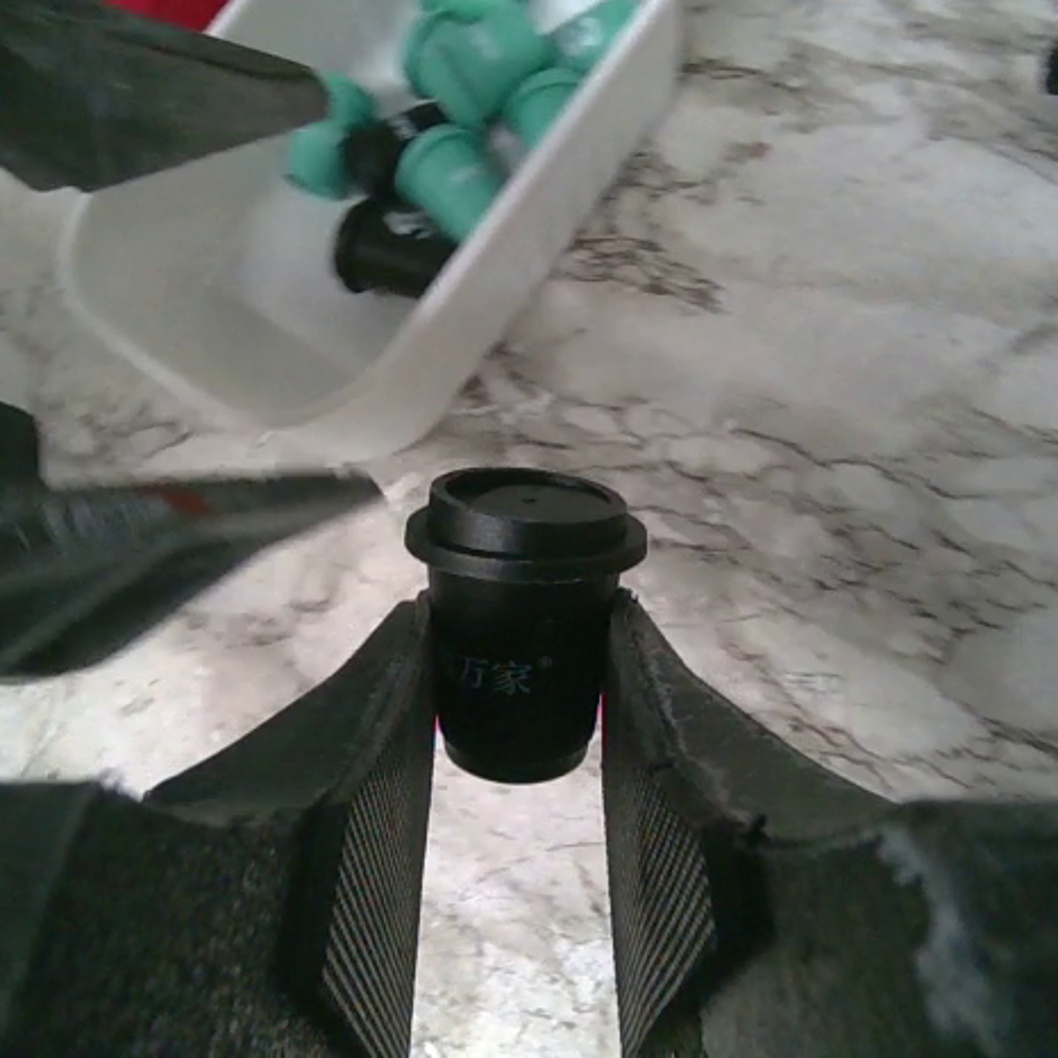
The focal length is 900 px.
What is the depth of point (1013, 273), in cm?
29.6
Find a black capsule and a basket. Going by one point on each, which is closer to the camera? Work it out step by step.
Black capsule: at (518, 605), depth: about 12.3 cm
Basket: at (566, 230), depth: about 32.9 cm
Compare the depths: 12.3 < 32.9
Closer to the camera: black capsule
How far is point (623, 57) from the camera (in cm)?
28.6
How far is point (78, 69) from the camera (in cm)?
16.9
